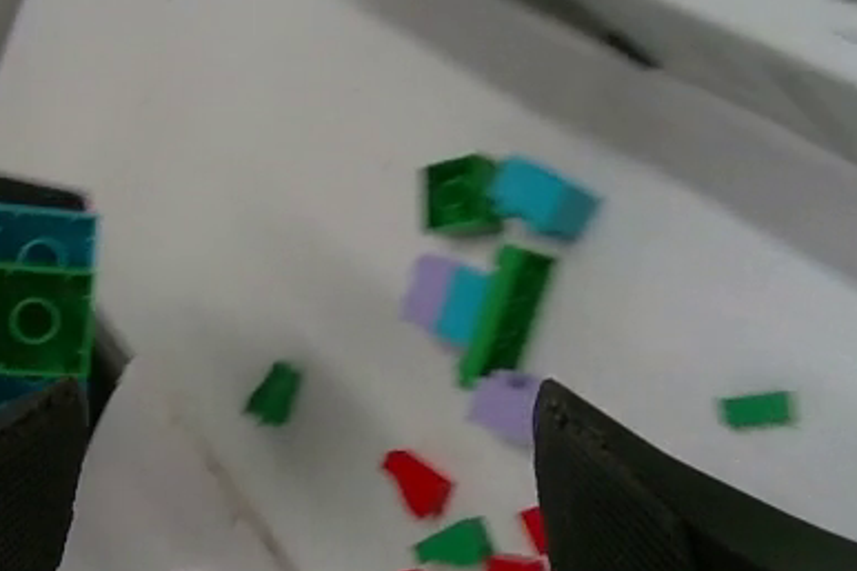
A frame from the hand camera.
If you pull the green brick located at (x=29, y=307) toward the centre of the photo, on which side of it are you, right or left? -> Right
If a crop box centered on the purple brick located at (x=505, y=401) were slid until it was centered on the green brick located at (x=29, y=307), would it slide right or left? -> Left
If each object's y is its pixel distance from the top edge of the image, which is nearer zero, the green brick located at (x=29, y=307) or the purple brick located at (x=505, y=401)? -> The green brick
